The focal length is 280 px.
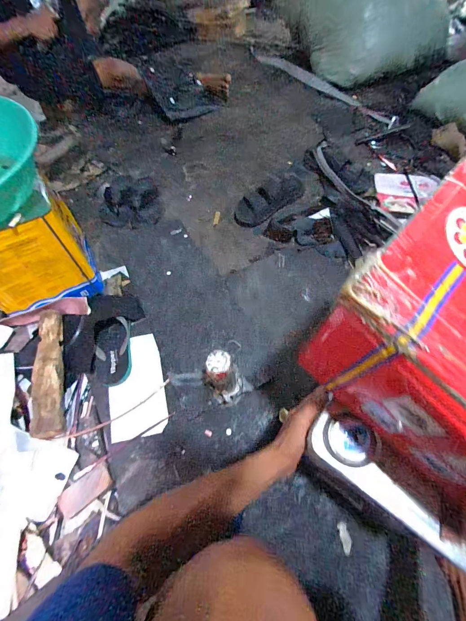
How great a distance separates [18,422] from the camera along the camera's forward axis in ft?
2.052

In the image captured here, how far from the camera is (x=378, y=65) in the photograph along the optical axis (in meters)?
1.314

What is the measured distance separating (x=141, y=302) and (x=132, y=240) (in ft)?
0.858

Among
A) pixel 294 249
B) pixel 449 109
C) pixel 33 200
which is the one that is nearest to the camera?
pixel 33 200

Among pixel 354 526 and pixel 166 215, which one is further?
pixel 166 215

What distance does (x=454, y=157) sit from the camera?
3.383 ft

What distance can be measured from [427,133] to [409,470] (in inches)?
52.46

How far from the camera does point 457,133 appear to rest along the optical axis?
103.0 cm

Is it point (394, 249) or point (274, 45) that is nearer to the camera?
point (394, 249)

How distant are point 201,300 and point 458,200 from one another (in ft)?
1.962

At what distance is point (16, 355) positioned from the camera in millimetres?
691

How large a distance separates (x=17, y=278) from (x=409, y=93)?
1.682m

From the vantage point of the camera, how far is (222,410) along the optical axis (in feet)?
2.083

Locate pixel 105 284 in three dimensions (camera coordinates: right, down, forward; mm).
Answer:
(-364, -75, 806)

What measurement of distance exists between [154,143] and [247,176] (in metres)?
0.505

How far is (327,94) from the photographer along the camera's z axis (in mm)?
1386

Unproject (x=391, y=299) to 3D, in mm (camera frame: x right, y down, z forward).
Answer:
(120, -9, 213)

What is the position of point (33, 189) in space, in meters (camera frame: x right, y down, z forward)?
(-0.426, -0.259, 0.604)

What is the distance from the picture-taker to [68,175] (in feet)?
3.516

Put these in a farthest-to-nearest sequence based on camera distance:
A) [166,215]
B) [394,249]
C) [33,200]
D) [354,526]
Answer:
[166,215]
[33,200]
[354,526]
[394,249]

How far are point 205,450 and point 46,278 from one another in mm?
564

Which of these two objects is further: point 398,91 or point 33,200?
point 398,91

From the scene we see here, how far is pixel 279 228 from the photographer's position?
35.70 inches
